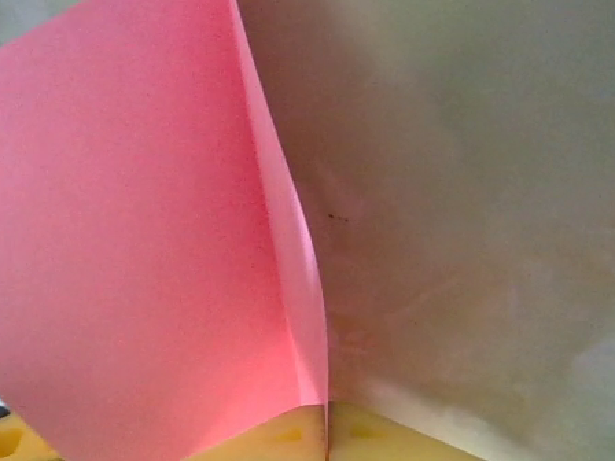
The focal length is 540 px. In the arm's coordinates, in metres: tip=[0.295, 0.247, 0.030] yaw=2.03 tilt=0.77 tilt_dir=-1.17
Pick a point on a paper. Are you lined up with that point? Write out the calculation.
Paper: at (87, 218)
Going straight down, the gripper lands at: (387, 379)
Offset right in the image ≈ -0.041 m
Offset up in the image ≈ 0.035 m
Image right, in the arm's axes = (cos(yaw), sin(yaw)) = (cos(2.03), sin(2.03)) = (-0.443, 0.896)
Image up, in the arm's axes = (-sin(yaw), cos(yaw)) = (-0.896, -0.443)
Move = offset right × image right + offset up × image up = -0.041 × (-0.443, 0.896) + 0.035 × (-0.896, -0.443) = (-0.013, -0.052) m
New position = tip + move = (0.295, 0.247) + (-0.013, -0.052) = (0.282, 0.195) m
Distance to move = √((-0.013)² + (-0.052)²) = 0.054 m
Lined up (within 0.02 m)? 0.054 ≥ 0.02, so no
